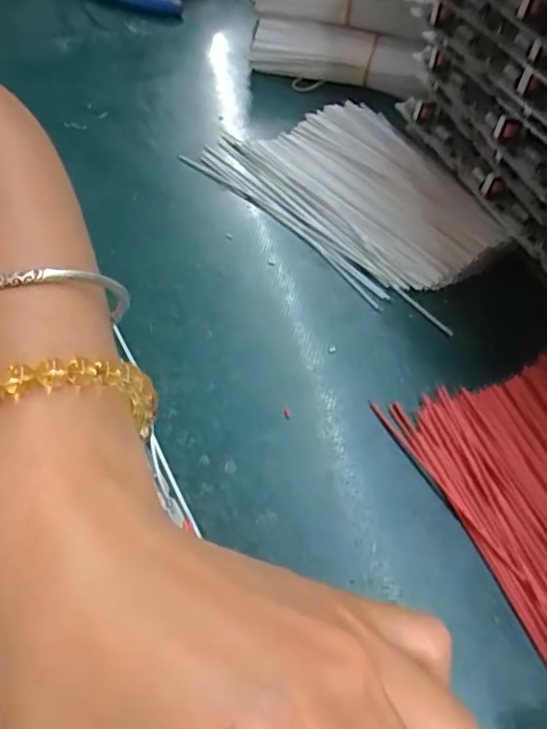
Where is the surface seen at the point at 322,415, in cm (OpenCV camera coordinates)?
(1.9, 2.0, 23.0)

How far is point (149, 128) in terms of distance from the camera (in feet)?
1.14

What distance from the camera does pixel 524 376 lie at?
0.23 meters

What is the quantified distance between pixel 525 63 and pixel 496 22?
29 millimetres

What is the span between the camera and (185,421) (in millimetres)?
222

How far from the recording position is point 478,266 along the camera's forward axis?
10.83 inches

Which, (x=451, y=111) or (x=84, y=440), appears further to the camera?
(x=451, y=111)

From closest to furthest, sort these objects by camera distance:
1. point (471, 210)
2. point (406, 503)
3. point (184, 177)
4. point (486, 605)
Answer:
point (486, 605) → point (406, 503) → point (471, 210) → point (184, 177)

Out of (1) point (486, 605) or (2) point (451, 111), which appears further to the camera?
(2) point (451, 111)

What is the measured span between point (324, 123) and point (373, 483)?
0.743 feet

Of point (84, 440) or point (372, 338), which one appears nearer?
point (84, 440)

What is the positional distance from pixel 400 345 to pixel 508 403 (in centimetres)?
5.1

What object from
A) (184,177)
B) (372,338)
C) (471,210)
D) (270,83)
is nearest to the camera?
(372,338)

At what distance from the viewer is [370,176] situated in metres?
0.32

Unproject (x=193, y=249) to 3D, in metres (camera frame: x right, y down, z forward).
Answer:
(-0.039, -0.056, 0.282)

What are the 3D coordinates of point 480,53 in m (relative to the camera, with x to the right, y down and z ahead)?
(0.096, -0.145, 0.269)

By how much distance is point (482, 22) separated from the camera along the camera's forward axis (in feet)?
0.85

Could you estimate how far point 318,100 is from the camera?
36.2 centimetres

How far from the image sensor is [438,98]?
0.32 m

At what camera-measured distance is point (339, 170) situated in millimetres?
323

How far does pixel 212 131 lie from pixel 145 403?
0.22 metres

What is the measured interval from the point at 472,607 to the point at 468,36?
246 mm

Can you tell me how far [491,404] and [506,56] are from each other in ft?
0.50
